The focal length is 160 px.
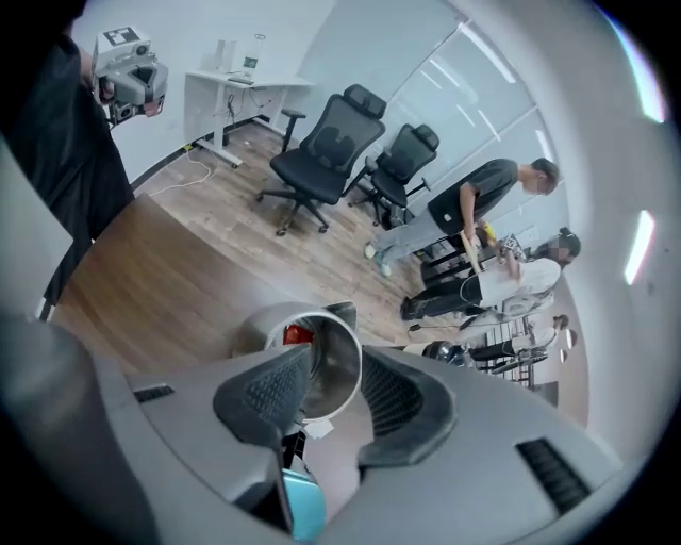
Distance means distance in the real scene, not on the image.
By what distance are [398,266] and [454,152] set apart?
158.8cm

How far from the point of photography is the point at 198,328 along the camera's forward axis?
9.11 inches

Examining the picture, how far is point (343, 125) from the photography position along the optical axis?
105.6cm

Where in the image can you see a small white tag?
(319, 428)

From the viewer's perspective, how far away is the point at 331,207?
169.0 centimetres

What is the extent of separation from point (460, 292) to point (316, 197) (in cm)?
136.0

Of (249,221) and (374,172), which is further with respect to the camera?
(374,172)

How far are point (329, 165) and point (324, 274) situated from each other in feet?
3.111

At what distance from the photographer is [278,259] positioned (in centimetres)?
117.9

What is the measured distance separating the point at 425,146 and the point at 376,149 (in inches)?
23.47

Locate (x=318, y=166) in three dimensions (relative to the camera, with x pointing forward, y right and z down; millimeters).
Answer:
(1163, -152, -822)

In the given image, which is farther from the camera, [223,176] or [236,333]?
[223,176]

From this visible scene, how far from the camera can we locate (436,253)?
8.130 feet

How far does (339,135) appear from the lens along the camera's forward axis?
1110mm

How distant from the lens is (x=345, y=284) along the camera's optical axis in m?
1.410

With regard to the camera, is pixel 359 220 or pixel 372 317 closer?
pixel 372 317

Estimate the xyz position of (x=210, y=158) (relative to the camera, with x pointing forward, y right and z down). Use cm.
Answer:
(113.8, -124.9, -108.5)

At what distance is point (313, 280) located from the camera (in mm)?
1267

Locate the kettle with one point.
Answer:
(325, 367)
